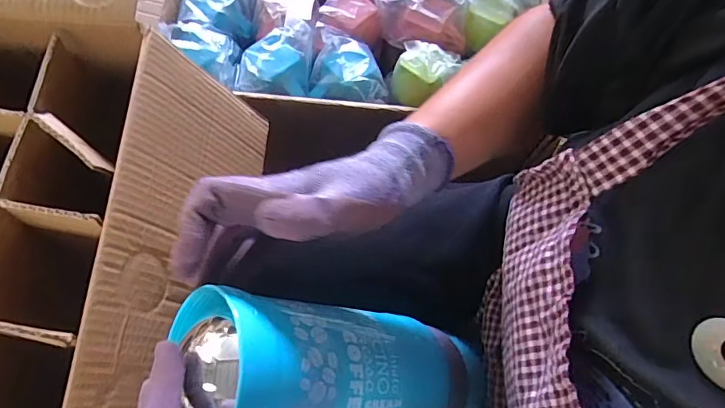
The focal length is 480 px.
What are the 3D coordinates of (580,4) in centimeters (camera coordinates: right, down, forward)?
(15.4, -14.2, 35.3)

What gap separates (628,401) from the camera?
0.233m

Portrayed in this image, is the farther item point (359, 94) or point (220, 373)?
point (359, 94)

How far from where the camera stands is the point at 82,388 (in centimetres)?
34.9

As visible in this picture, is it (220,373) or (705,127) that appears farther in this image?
(220,373)

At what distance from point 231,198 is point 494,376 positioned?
25.8 cm

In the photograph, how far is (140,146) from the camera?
1.400 feet

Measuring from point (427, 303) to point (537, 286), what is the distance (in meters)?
0.155

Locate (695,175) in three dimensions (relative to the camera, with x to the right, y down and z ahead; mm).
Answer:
(146, -13, 224)

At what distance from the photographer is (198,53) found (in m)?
0.664

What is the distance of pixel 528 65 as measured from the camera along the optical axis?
36.3cm

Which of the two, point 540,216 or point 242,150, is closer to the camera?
point 540,216

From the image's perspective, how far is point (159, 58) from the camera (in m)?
0.465

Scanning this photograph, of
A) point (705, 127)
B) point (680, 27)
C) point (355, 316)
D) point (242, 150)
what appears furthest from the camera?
point (242, 150)

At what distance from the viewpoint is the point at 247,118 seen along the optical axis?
1.926 ft

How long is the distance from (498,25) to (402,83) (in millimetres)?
186

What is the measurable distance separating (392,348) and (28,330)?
11.18 inches

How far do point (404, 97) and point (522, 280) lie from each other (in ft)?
1.567

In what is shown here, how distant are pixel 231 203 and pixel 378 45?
1.889ft

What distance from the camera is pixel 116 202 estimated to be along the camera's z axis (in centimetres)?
39.7

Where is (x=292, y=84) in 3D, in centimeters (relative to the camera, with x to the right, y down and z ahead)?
(-10.4, -17.5, 69.6)

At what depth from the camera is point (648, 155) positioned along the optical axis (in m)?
0.239

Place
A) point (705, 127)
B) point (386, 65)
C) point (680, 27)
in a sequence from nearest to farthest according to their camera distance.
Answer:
point (705, 127) → point (680, 27) → point (386, 65)
